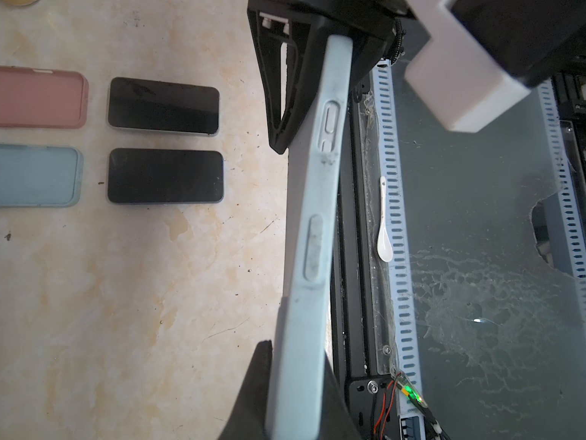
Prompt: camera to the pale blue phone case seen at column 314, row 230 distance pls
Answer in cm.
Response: 7cm.

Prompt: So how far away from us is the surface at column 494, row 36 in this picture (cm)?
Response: 7cm.

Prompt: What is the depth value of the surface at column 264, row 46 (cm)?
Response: 15cm.

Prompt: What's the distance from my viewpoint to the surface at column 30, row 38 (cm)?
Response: 33cm.

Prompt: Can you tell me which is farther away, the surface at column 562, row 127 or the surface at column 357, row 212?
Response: The surface at column 562, row 127.

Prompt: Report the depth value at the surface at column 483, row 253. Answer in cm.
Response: 45cm.

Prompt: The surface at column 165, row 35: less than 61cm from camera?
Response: Yes.

